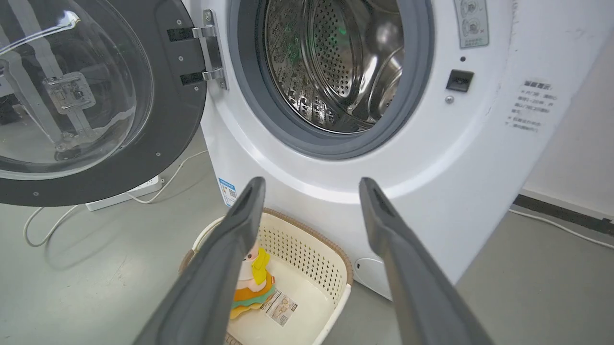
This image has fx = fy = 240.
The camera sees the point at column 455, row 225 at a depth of 317 millimetres.
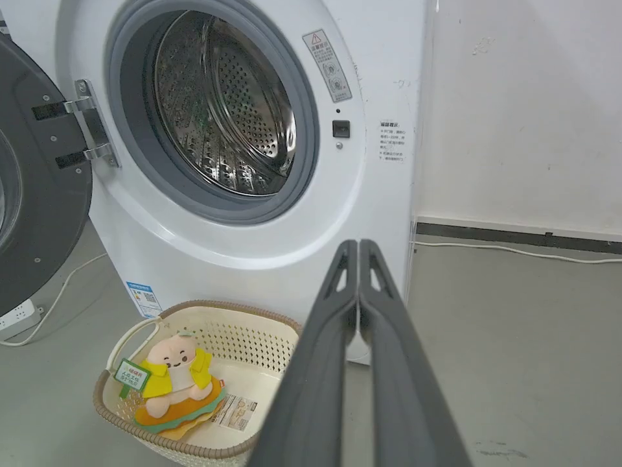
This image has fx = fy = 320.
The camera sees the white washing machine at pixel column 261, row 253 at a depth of 563 millimetres.
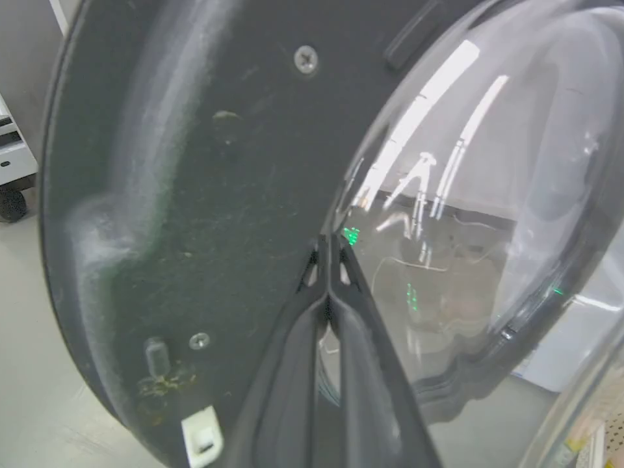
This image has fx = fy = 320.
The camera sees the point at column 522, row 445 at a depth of 505 millimetres.
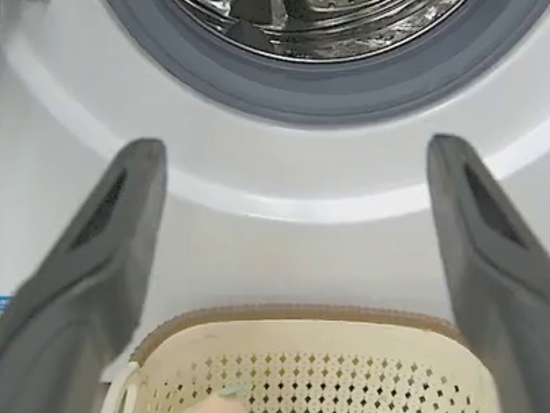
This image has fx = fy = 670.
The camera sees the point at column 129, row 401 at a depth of 508 millimetres.
